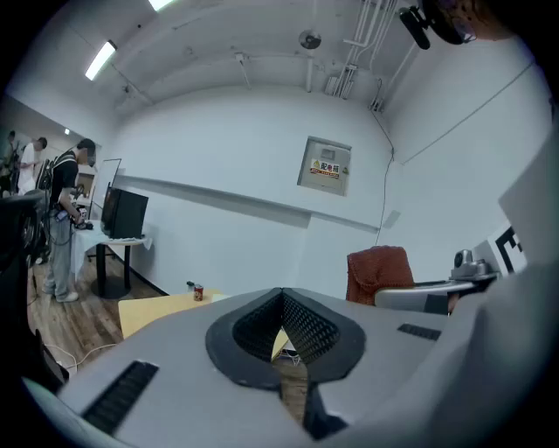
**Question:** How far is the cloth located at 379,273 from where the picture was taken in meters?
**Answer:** The camera is 0.13 m from the cloth located at 379,273.

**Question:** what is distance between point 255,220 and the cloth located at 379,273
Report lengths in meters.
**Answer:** Roughly 1.25 m.

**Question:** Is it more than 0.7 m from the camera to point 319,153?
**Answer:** Yes

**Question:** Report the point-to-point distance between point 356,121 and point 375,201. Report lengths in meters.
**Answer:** Approximately 1.00 m.

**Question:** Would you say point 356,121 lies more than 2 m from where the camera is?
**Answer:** No

